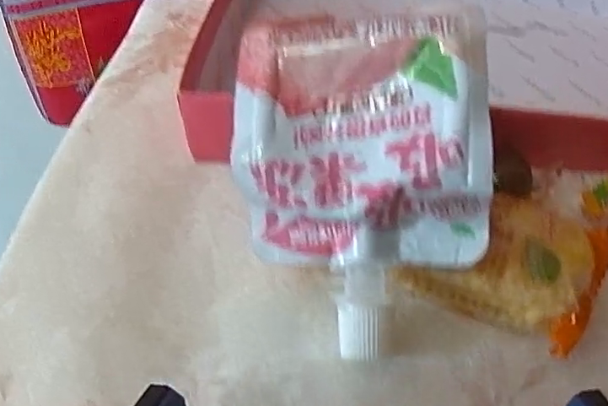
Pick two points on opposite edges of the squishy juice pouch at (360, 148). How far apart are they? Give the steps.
Actual size ≈ 9.1 cm
Endpoints: (354, 20), (371, 357)
Size in pixels = sqrt((371 - 354)^2 + (357 - 20)^2) = 337 px
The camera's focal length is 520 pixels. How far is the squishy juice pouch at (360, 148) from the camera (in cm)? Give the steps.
Depth = focal length * actual size / size in pixels = 520 * 9.1 / 337 = 14.0 cm
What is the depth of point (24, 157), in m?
0.411
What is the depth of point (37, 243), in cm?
16.1
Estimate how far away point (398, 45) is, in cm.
13.0
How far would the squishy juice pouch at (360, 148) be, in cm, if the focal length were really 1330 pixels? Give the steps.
Depth = focal length * actual size / size in pixels = 1330 * 9.1 / 337 = 35.9 cm
